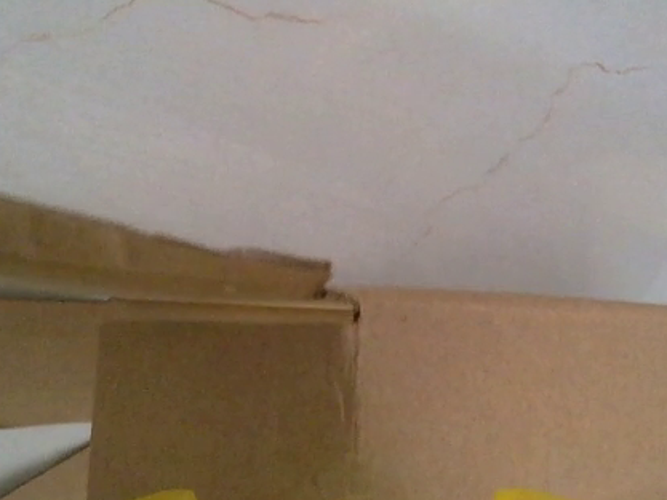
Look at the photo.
> Where along the depth axis is the spot at pixel (482, 134), counting from the camera? A rough figure will do. Tell me briefly.
32 cm or so.
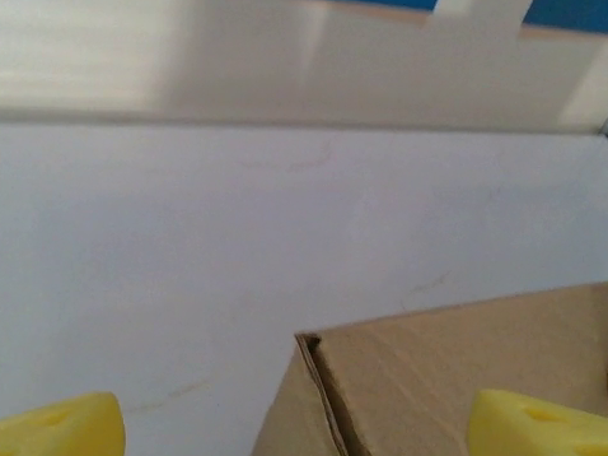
> Where along the depth axis is the spot at pixel (47, 315), counting from the camera? A rough figure will do. Tell me briefly.
31 cm or so.
